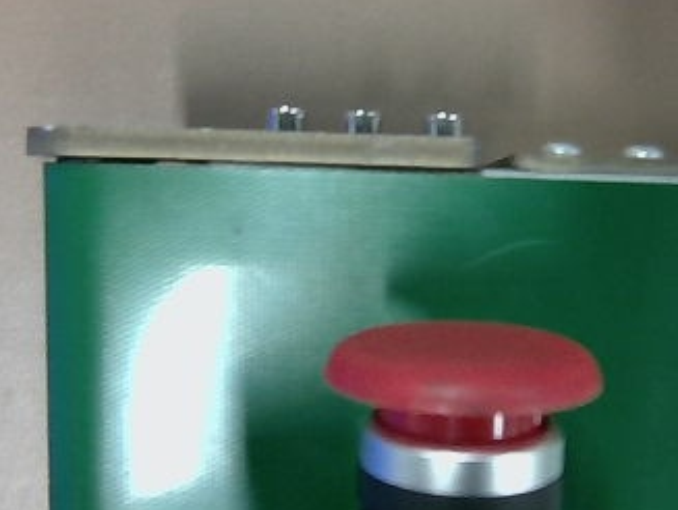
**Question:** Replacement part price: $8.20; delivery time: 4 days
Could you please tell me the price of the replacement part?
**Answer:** The replacement part costs $8.20.

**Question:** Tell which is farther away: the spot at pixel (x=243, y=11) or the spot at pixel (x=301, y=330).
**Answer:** The spot at pixel (x=243, y=11)

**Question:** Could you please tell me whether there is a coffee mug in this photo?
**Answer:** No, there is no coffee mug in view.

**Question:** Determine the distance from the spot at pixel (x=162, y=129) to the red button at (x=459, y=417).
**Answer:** 0.134m

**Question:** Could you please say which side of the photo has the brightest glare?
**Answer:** The left side

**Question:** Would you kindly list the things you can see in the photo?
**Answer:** Red mushroom-shaped button, green panel, metal plate, silver bolts

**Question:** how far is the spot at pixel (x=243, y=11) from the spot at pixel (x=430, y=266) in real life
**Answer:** 0.097m

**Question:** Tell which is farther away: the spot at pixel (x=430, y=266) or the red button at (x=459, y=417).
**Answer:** The spot at pixel (x=430, y=266)

